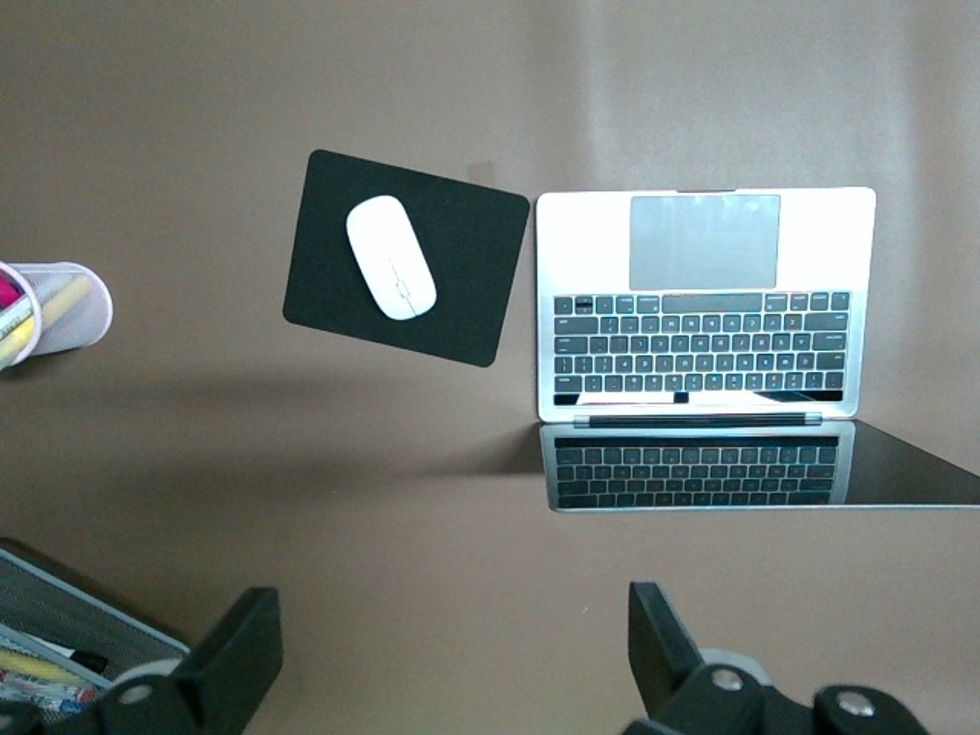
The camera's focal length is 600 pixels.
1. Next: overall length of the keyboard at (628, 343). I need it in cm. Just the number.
27.0
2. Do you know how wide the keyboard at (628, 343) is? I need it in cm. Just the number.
8.8
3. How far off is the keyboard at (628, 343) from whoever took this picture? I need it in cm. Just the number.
55.0
